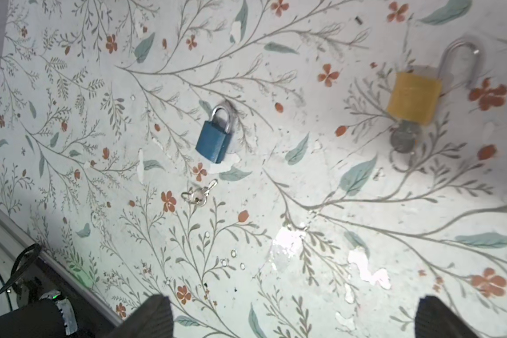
Alignment to the brass padlock located at x=414, y=97, two components please: lateral and vertical.
A. right 70 millimeters, up 33 millimeters
B. left 70 millimeters, down 33 millimeters
C. left 70 millimeters, up 33 millimeters
D. right 70 millimeters, down 33 millimeters

A

The distance from the gripper fingertips to the small blue padlock located at x=216, y=136 is what?
A. 114 millimeters
B. 227 millimeters
C. 161 millimeters
D. 319 millimeters

C

How far ahead of your fingertips is the brass padlock located at x=414, y=97, counting only the way the gripper faces?
A. 99 millimeters
B. 45 millimeters
C. 21 millimeters
D. 218 millimeters

A

